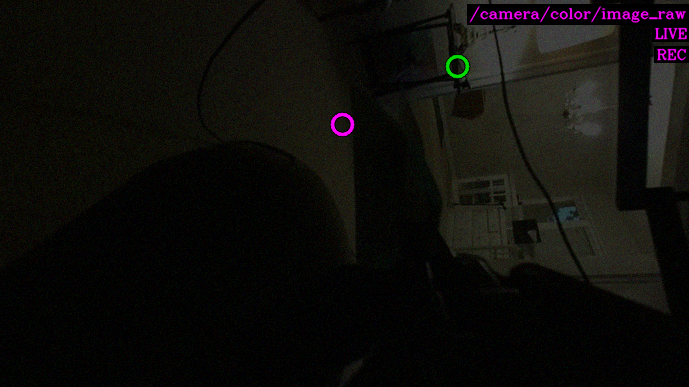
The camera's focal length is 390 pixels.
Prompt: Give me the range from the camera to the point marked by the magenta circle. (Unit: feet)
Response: Approximately 7.6 feet.

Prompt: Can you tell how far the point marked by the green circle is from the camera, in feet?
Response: Depth: 8.1 feet.

